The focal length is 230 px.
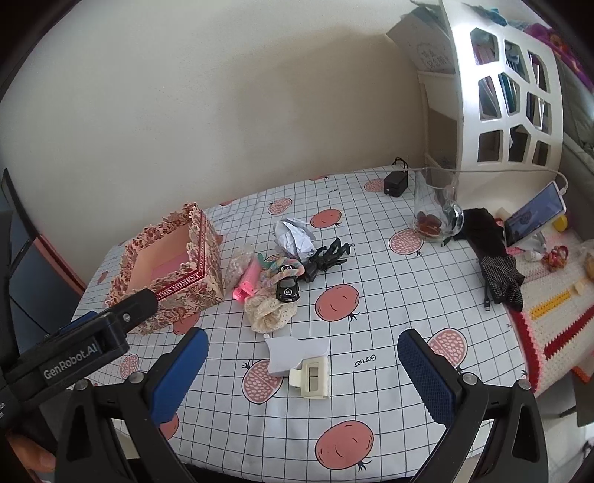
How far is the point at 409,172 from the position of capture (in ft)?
1.791

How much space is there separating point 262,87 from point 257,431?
2.456ft

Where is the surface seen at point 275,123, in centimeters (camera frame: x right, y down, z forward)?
(-7.3, -40.0, 57.1)

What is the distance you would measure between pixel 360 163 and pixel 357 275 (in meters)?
0.449

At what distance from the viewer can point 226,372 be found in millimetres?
311

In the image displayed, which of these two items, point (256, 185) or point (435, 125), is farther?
point (256, 185)

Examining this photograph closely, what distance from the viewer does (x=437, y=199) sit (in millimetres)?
319

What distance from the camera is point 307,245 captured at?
0.372 meters

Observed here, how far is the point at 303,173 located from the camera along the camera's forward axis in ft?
2.271

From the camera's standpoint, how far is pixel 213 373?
1.028 feet

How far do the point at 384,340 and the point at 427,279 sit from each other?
0.126 metres

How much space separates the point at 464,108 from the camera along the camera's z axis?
256 millimetres

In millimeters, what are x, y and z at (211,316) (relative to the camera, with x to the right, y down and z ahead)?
(-166, 101, 394)

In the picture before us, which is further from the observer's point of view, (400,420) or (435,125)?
(435,125)

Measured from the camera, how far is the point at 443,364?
7.3cm

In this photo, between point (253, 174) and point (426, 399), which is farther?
point (253, 174)

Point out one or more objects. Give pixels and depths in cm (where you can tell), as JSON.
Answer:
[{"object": "cream hair clip", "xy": [312, 379], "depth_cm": 25.5}, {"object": "white card", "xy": [295, 353], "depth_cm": 28.7}, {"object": "clear glass", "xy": [436, 212]}, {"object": "black toy car", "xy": [288, 288], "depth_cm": 33.9}]
